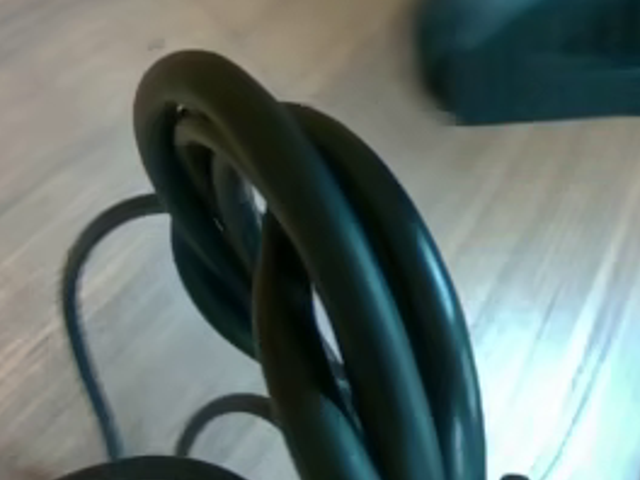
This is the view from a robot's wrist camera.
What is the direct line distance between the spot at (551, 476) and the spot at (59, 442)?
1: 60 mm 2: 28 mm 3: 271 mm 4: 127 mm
3: 271 mm
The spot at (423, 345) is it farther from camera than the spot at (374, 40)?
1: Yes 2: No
2: No
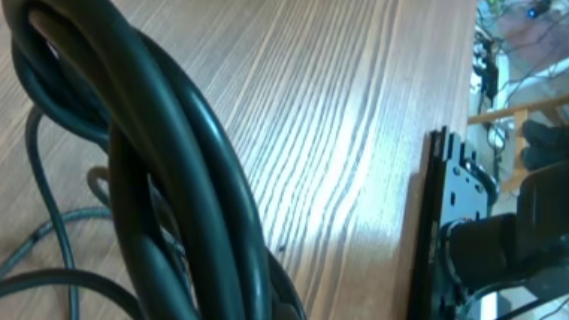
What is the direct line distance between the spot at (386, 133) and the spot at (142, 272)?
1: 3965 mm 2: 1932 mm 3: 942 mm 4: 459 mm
4: 459 mm
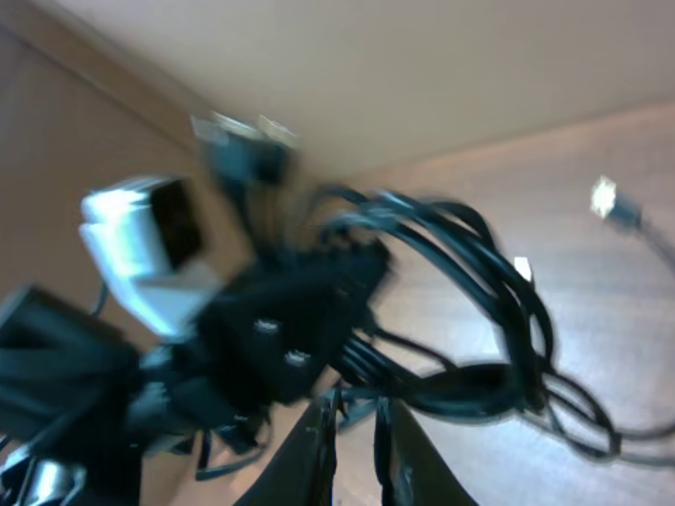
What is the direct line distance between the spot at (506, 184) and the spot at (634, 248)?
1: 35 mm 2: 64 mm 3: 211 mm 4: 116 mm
3: 211 mm
